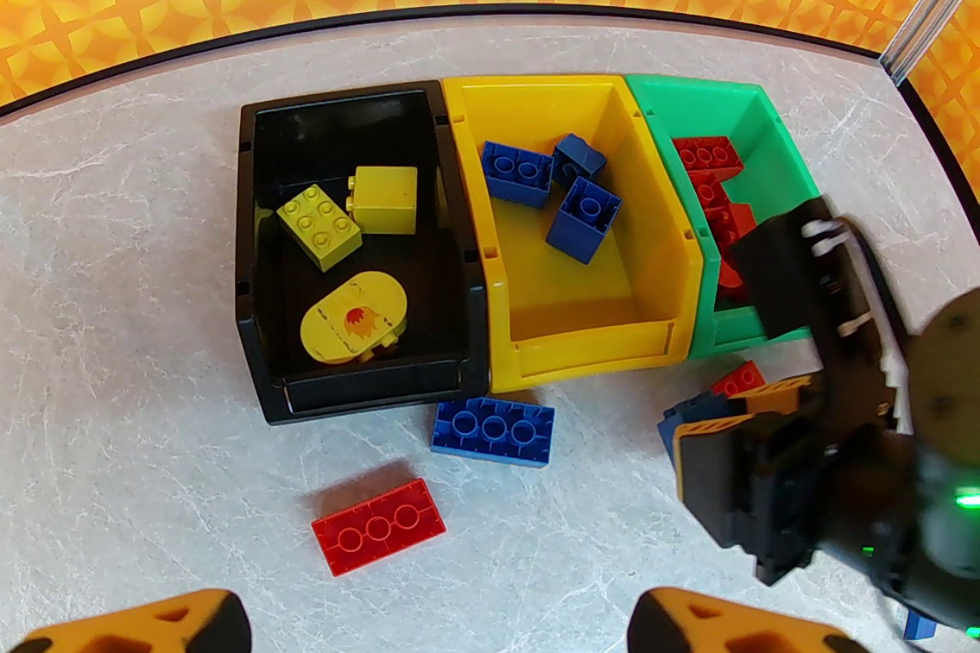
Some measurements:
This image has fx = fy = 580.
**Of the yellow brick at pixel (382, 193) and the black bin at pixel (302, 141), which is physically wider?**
the black bin

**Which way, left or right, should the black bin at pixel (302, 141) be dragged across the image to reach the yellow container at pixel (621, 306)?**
right

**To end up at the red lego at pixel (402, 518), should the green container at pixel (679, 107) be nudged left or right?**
left

